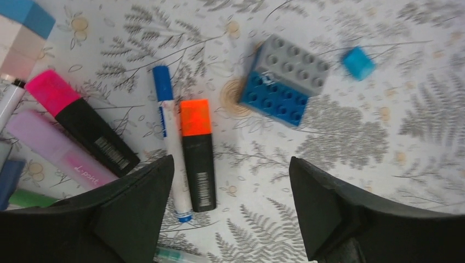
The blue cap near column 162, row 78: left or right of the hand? The answer is left.
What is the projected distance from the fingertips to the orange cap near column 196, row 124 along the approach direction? I'd say 6.3 cm.
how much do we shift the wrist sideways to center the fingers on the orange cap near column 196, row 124 From here, 3.2 cm left.
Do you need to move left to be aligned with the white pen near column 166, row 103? Yes
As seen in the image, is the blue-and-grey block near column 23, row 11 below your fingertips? No.
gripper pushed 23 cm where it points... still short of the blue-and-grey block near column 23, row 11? No
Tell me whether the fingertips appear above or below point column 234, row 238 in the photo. In the photo, the fingertips are above point column 234, row 238.
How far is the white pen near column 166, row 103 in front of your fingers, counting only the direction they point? 7.4 cm along the approach axis.
